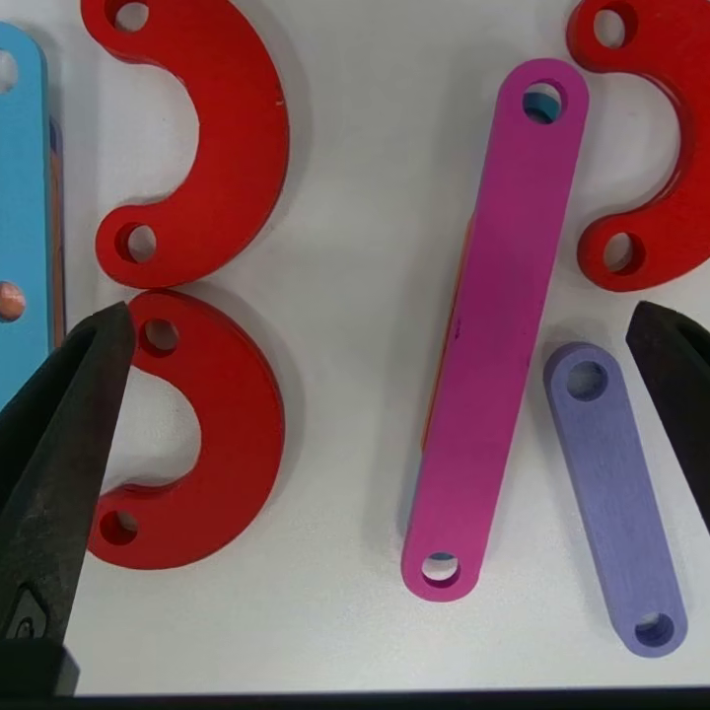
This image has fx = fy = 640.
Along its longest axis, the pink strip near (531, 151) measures 132 mm.
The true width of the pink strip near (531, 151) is 20 mm.
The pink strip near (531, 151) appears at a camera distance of 144 mm.
